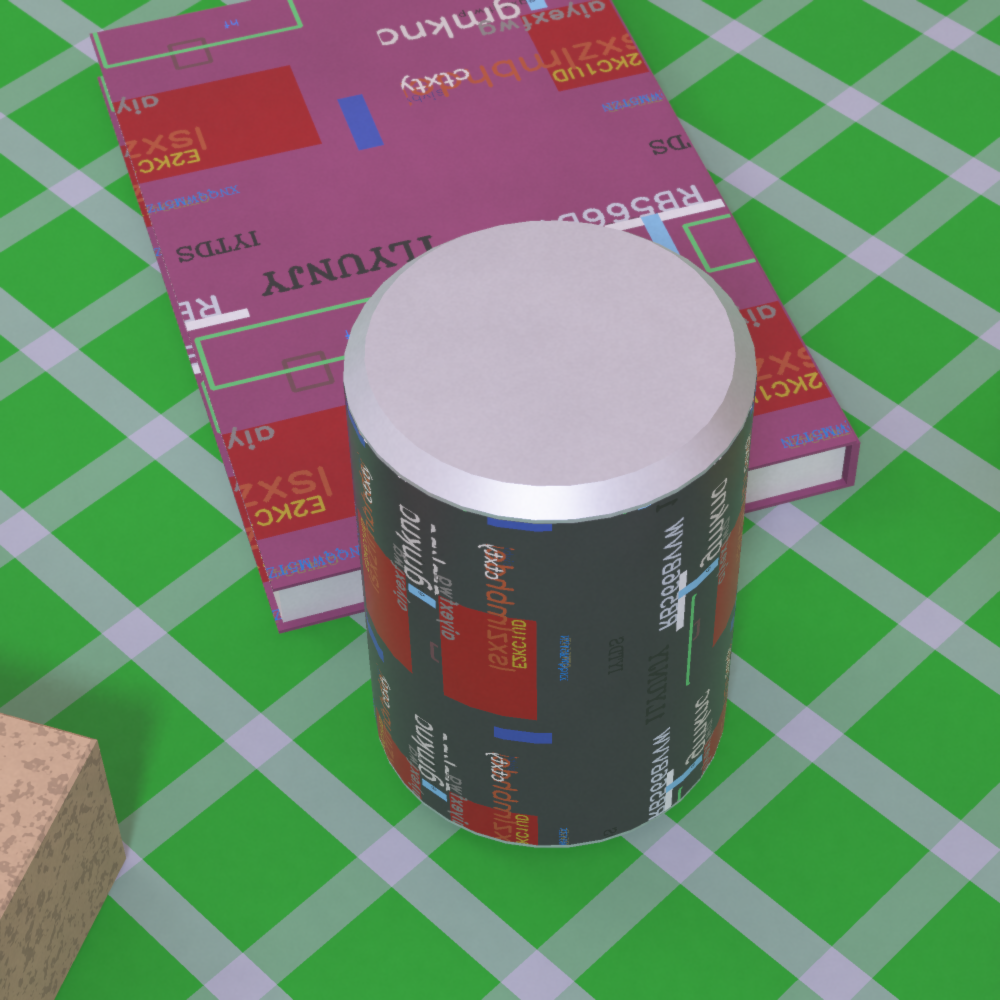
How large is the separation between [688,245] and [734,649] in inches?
4.39

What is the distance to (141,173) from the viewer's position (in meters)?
0.605

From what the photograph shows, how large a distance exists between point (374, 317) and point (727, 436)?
0.068 meters

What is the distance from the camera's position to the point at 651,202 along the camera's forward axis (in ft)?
1.953

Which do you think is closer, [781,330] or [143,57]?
[781,330]

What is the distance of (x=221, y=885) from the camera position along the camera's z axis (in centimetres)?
48.8

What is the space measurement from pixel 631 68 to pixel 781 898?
0.241 meters

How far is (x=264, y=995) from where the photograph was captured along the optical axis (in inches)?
18.57

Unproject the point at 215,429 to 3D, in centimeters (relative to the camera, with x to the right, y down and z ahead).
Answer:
(-6.7, -1.6, 56.8)

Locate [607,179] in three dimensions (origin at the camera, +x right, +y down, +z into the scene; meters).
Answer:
(0.027, -0.079, 0.601)

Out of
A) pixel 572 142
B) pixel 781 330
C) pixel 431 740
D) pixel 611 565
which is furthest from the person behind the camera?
pixel 572 142

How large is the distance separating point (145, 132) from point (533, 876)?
23.2 centimetres

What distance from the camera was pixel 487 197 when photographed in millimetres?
597

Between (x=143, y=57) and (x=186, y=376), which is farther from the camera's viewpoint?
(x=143, y=57)

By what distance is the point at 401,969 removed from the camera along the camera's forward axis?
1.558 ft

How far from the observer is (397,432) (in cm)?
41.9

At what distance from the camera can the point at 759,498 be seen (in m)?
0.551

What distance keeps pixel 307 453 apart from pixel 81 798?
0.113m

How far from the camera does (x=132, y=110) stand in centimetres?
62.1

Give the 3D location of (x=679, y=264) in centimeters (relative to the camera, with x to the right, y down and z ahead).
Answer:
(3.3, -4.3, 44.5)

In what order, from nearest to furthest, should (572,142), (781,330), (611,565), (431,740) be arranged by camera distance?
(611,565)
(431,740)
(781,330)
(572,142)

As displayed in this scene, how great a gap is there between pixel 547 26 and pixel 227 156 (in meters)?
0.095
